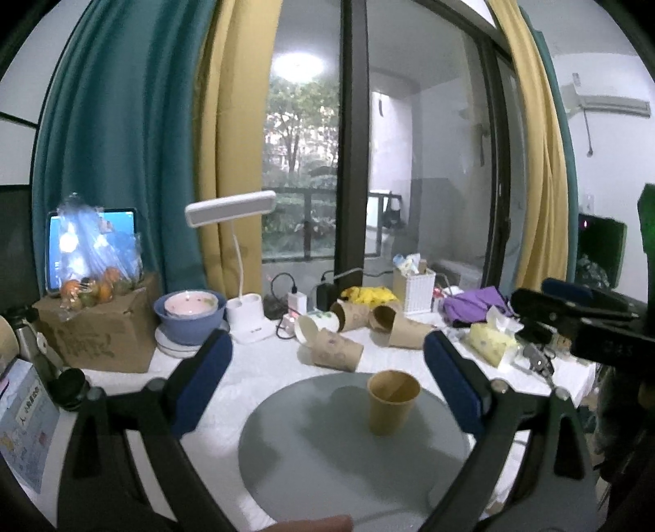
**Taking 30 cm as the threshold, is the point at (232, 190) beyond it from the camera? Reply YES or NO.**
YES

**Need depth of the point at (236, 120) from the camera.**
46.3 cm.

**between the point at (486, 199) and the point at (196, 247) which is further from camera**
The point at (486, 199) is more distant.

**What is the distance between the camera and the point at (400, 74)?**
Approximately 69.2 cm.

**Need to know the nearer one: the point at (273, 442) or the point at (148, 327).**
That's the point at (273, 442).

**How long would a straight line from the point at (273, 442) to the point at (486, 199) be?**
Best guess: 136.6 cm.

**Judging from the image, how far is the point at (196, 247) from the point at (400, 74)?**
roughly 88.9 cm

